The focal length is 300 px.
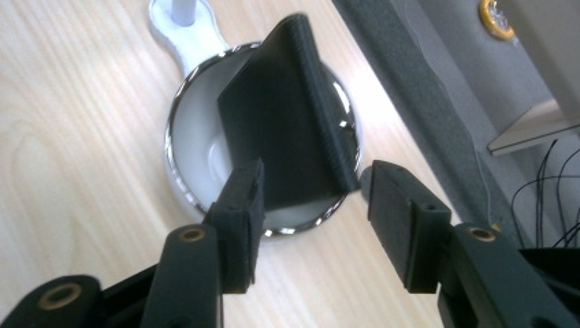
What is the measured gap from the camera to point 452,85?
1504 mm

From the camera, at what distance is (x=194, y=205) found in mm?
181

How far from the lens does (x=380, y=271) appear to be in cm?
30.1

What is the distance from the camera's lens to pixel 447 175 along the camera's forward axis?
1.35m

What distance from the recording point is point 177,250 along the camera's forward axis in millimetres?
62

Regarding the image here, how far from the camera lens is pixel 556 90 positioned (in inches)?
42.91

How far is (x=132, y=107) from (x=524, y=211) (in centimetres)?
182.6

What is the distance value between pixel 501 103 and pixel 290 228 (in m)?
1.90

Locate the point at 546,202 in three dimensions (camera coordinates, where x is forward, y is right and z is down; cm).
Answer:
(156.0, 135.9, 20.7)

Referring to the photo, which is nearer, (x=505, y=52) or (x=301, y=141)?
(x=301, y=141)

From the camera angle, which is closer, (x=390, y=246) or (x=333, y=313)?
(x=390, y=246)

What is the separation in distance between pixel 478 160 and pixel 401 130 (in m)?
1.35

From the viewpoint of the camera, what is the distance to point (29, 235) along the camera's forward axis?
203 millimetres

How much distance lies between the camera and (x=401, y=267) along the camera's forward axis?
78mm

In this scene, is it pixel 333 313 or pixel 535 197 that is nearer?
pixel 333 313

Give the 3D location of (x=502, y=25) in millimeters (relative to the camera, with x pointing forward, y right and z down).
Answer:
(1782, 1288, -839)

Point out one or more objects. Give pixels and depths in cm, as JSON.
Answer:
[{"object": "black wallet", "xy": [281, 123], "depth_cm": 16.4}]

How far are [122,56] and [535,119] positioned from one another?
1867 mm
